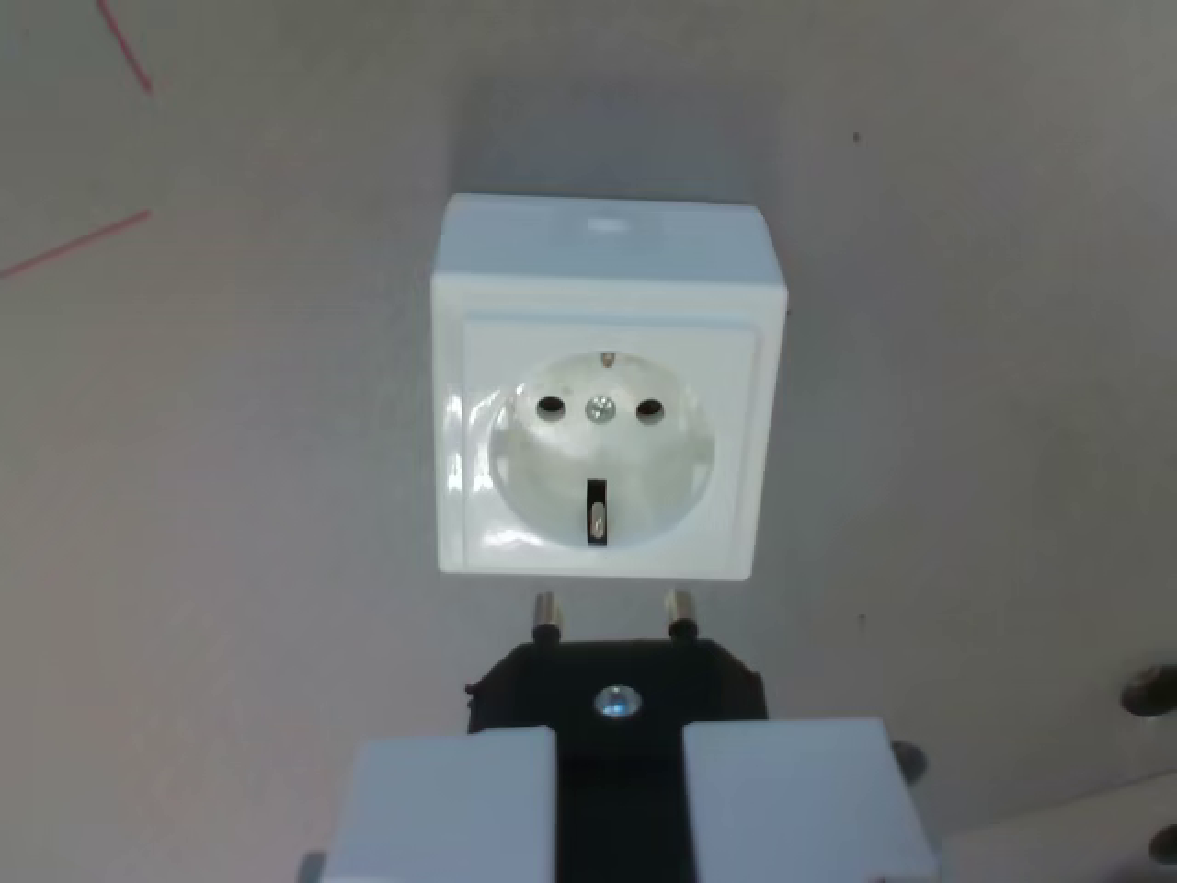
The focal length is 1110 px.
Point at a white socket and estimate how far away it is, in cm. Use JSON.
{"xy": [607, 330], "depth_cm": 18.5}
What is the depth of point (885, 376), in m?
0.25
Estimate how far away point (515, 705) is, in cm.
11.3
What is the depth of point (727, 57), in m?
0.22
